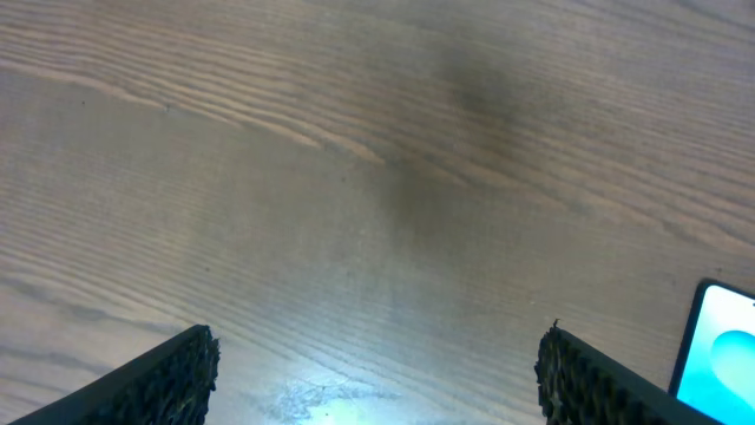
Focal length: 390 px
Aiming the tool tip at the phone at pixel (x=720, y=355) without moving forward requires 10.2 inches to the right and 6.1 inches down.
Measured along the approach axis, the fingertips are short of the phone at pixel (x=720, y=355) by 5.6 inches.
